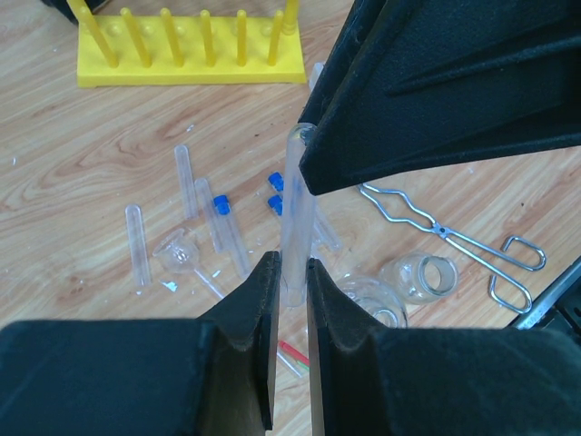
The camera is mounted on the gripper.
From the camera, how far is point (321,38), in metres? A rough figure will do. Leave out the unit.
0.41
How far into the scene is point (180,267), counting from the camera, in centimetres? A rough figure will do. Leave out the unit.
33
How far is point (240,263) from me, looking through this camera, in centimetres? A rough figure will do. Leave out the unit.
34
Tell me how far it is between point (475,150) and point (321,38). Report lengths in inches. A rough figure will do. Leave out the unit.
15
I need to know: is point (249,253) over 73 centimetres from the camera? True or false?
false
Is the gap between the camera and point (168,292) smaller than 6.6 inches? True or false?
false
